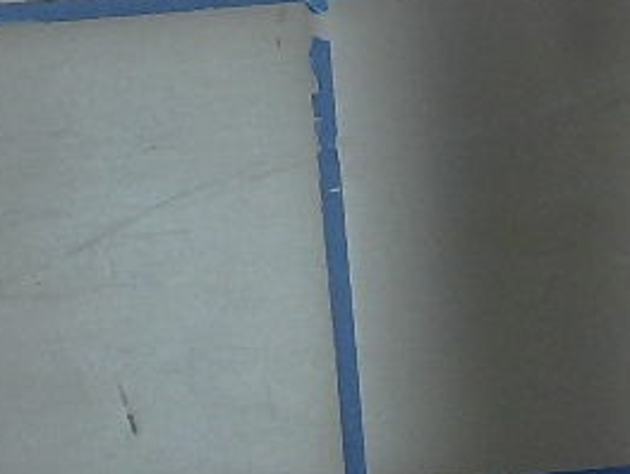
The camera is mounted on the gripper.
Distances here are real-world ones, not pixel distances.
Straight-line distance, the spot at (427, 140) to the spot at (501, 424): 5.5 inches.
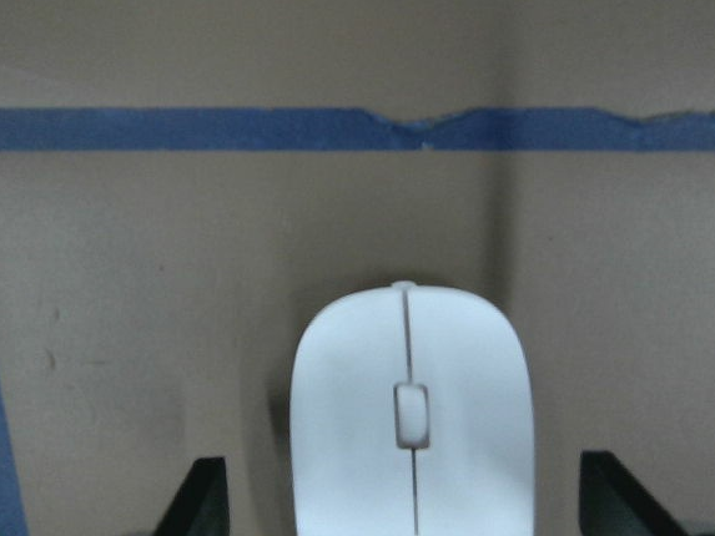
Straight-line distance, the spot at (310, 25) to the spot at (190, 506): 4.2 inches.
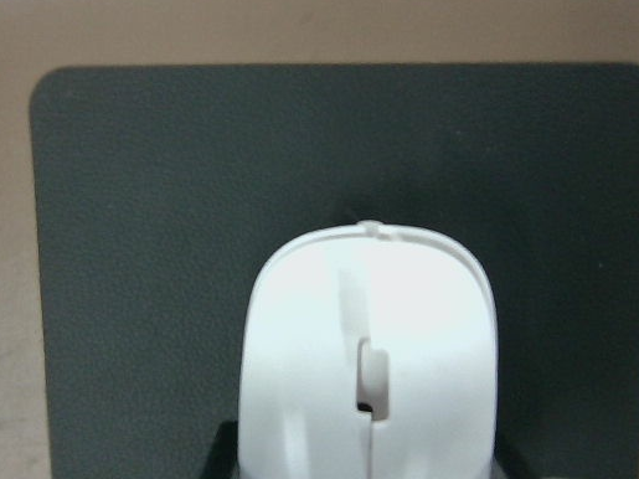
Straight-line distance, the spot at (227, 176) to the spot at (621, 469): 5.3 inches.
